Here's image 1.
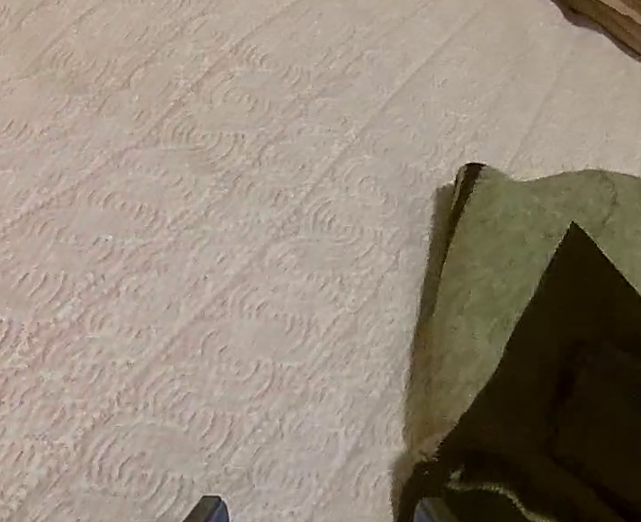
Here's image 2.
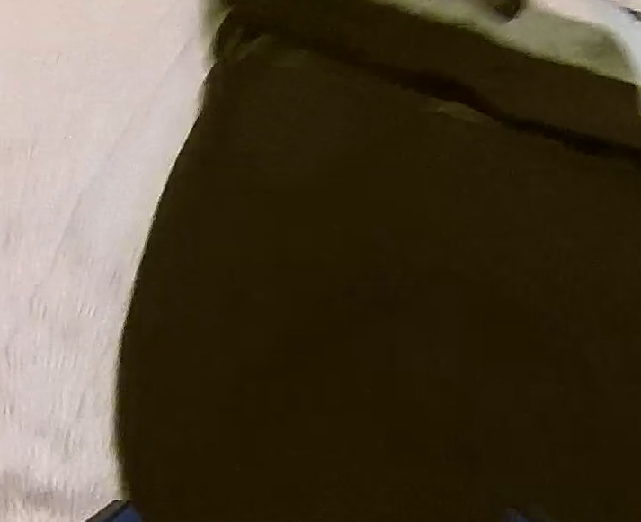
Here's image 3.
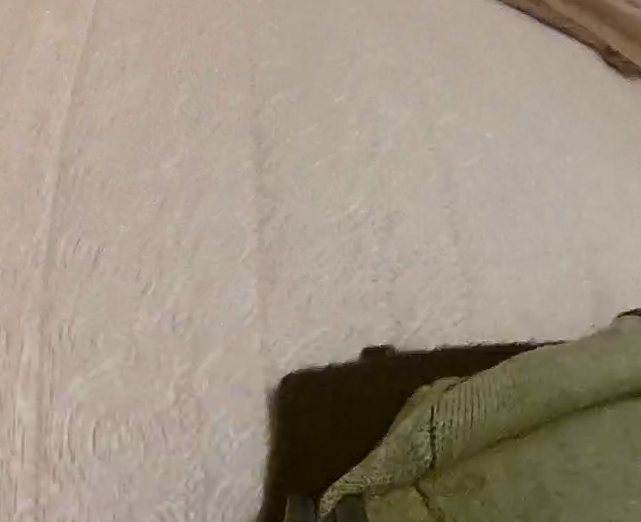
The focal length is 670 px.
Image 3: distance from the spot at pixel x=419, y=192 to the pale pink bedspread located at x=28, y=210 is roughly 14 centimetres
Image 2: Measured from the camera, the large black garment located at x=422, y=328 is 35 centimetres away.
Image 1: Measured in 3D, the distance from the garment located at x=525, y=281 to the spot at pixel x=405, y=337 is 7 centimetres.
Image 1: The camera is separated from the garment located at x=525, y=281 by 27 centimetres.
